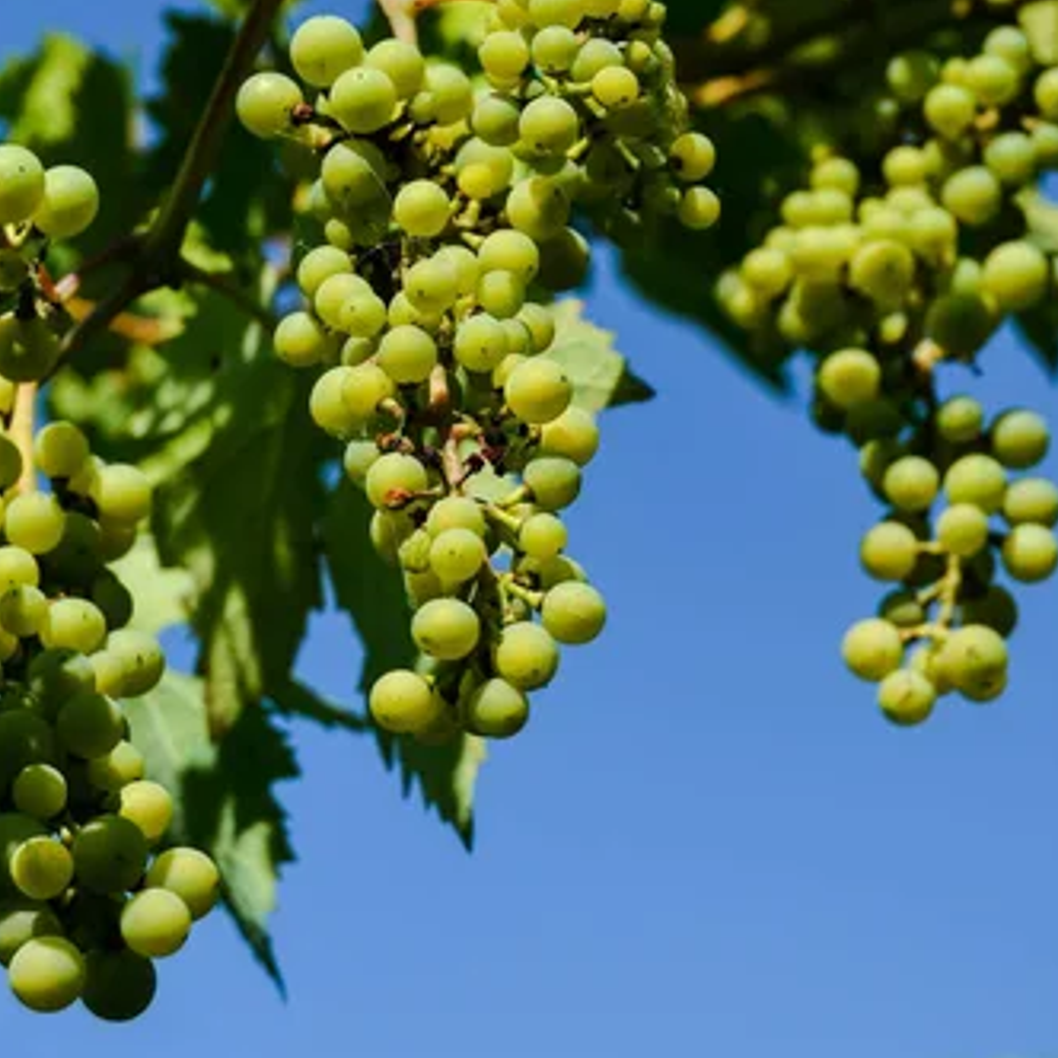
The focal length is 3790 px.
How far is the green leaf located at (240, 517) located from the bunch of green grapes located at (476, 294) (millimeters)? around 191 mm
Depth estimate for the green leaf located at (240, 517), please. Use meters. around 0.861 m
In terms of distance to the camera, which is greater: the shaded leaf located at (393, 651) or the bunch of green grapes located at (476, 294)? the shaded leaf
